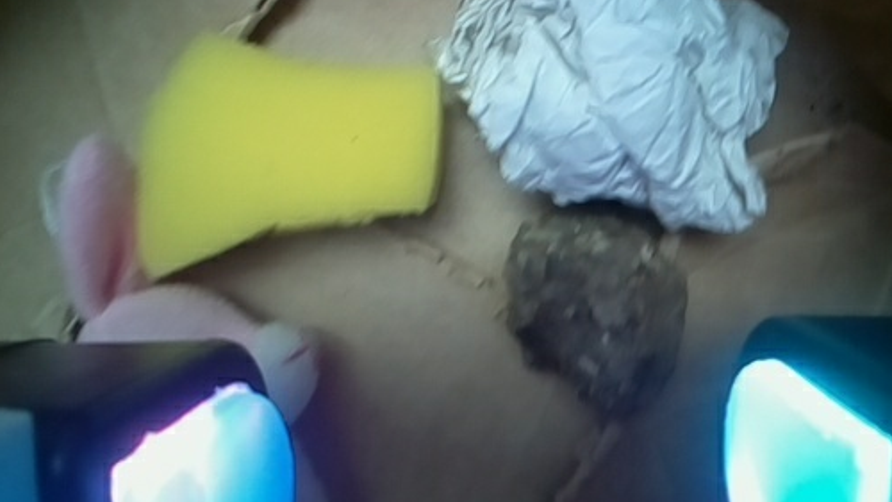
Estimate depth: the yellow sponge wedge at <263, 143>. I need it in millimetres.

~104 mm

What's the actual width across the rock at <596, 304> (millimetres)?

~31 mm

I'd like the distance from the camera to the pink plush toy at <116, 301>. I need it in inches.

~4.0 in

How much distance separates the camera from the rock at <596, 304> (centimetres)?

~9.7 cm

